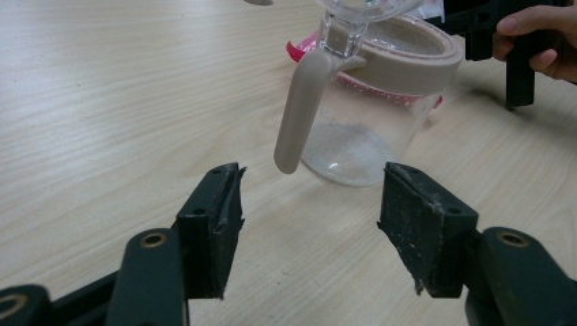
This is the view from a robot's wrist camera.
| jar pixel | x=370, y=107 |
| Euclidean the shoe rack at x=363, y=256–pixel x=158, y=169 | no shoe rack in this image |
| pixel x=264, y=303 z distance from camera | 0.14 m |
